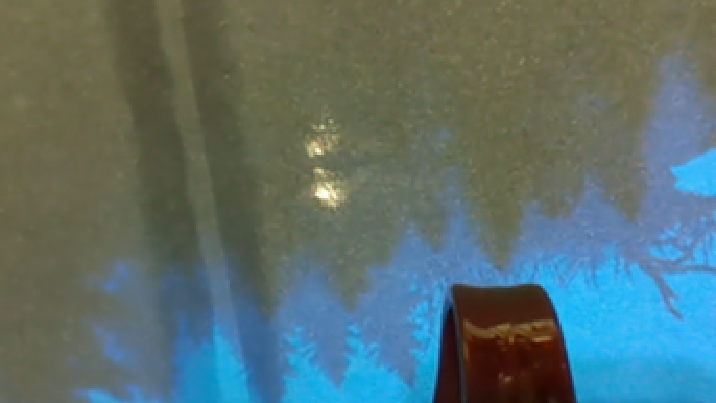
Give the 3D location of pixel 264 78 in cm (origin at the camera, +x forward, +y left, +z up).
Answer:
(32.6, 3.2, 4.2)

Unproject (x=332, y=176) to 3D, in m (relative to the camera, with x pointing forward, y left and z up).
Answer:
(0.324, 0.009, 0.009)

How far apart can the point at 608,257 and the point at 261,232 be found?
0.388 feet

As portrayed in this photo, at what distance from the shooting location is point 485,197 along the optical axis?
12.73 inches

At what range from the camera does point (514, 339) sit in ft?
0.586

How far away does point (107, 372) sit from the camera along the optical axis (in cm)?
32.1

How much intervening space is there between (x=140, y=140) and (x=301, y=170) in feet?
0.184

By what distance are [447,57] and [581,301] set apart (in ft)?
0.311

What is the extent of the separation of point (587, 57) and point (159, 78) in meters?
0.146

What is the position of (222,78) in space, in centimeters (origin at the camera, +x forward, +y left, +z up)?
(32.6, 4.7, 4.2)

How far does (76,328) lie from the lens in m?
0.322

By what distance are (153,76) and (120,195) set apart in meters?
0.042

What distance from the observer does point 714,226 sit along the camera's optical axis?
320 mm

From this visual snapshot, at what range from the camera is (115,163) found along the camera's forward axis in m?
0.325

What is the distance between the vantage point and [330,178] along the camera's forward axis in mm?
324

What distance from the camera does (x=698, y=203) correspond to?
32.1cm

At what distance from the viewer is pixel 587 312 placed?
0.320m

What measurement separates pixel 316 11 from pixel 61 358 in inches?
5.82
